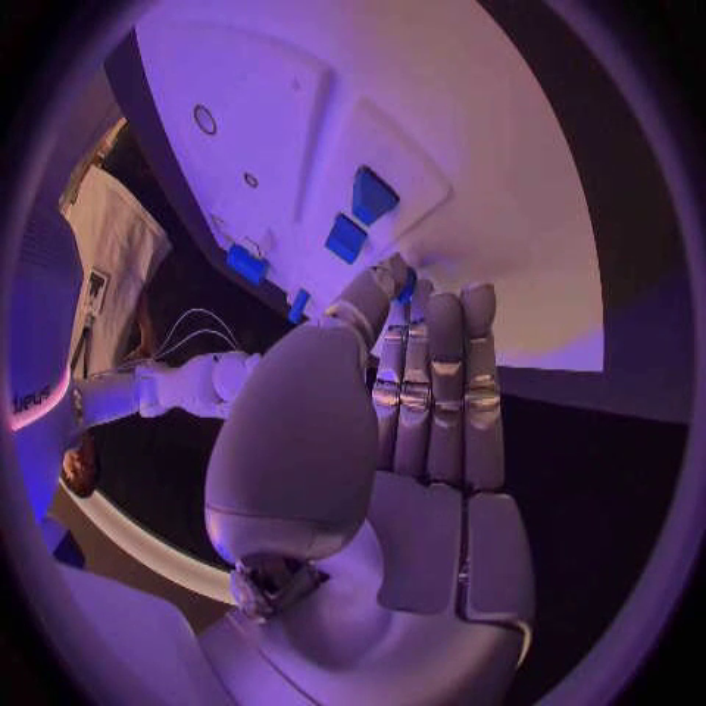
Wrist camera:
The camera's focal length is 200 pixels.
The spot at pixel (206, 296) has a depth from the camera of 23.7 inches.
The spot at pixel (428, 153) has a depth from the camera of 2.6 inches.
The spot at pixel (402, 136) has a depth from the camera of 2.4 inches.
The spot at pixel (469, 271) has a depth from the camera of 4.4 inches.
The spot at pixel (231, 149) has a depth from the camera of 3.7 inches.
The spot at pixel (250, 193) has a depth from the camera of 5.2 inches.
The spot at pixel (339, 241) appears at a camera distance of 4.4 inches.
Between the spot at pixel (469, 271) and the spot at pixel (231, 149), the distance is 6.9 inches.
